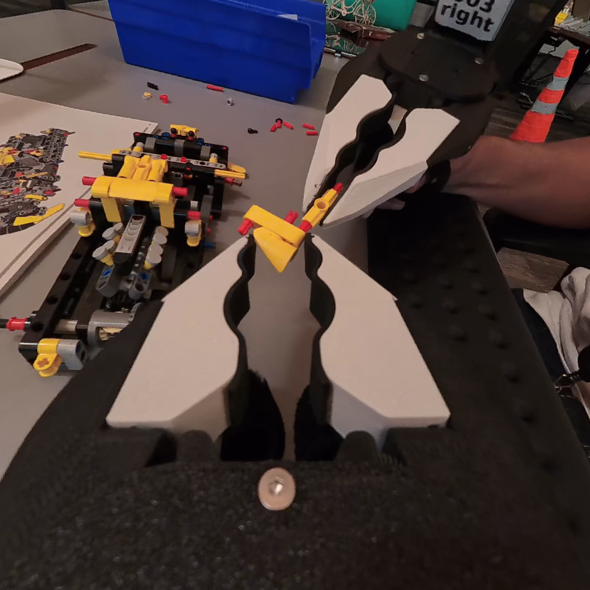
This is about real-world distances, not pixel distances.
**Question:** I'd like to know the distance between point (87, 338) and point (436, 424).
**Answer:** about 163 millimeters

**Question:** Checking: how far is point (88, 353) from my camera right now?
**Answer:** about 165 millimeters

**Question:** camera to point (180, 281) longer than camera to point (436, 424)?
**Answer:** yep

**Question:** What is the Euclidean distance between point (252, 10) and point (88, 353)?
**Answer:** about 440 millimeters

